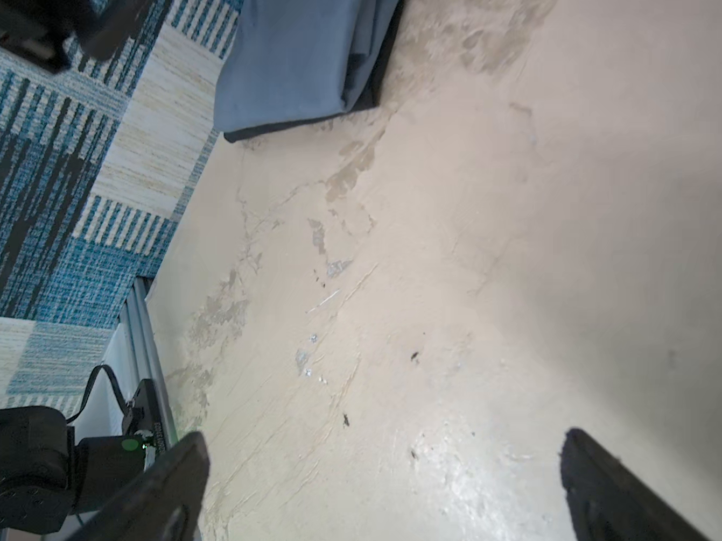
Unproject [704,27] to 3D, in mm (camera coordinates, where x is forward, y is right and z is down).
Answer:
(141, 149, -99)

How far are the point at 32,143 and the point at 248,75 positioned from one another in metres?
0.34

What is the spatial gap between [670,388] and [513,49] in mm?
185

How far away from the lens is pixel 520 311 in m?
0.17

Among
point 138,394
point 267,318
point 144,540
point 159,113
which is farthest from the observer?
point 159,113

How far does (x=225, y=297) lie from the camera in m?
0.40

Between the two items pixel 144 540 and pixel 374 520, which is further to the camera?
pixel 374 520

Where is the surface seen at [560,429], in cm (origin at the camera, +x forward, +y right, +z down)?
(15.4, 8.6, 6.3)

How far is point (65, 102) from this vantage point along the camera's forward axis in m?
0.49

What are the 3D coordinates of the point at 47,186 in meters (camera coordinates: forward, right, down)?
(0.523, -0.432, -0.111)

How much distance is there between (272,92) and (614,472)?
34.2 cm

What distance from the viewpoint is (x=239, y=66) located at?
389mm

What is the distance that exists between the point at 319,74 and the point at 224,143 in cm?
28.1

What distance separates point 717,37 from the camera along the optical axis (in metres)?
0.14

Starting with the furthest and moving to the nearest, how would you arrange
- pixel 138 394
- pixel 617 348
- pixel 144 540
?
pixel 138 394, pixel 617 348, pixel 144 540

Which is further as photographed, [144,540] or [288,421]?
[288,421]

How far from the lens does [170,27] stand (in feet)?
1.65

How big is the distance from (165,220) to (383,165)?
0.49m

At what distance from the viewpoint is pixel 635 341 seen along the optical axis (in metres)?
0.14

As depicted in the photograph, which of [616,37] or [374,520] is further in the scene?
[374,520]

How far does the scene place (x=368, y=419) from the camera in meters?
0.23

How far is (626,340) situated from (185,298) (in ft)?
1.52

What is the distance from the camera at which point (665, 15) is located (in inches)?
6.01
